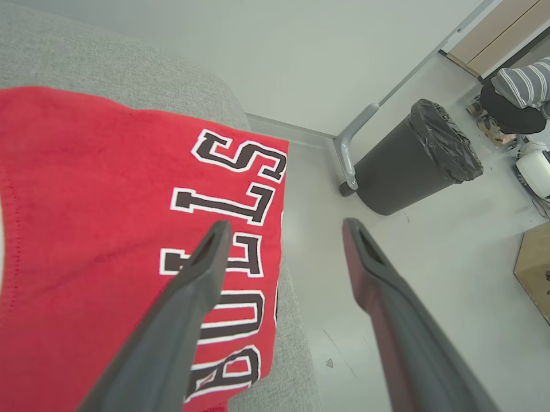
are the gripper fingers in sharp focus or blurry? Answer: the gripper fingers look blurry.
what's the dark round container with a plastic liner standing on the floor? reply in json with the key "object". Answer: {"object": "trash bin"}
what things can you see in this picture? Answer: there's a red garment with lettering on a grey fabric surface, a dark bin with a bag in it, part of a cardboard box, some clutter on the floor and two gripper fingers.
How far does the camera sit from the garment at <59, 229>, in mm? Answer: 130 millimetres
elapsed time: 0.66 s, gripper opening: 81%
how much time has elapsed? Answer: 0.66 s have elapsed.
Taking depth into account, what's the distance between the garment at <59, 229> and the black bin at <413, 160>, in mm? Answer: 882 millimetres
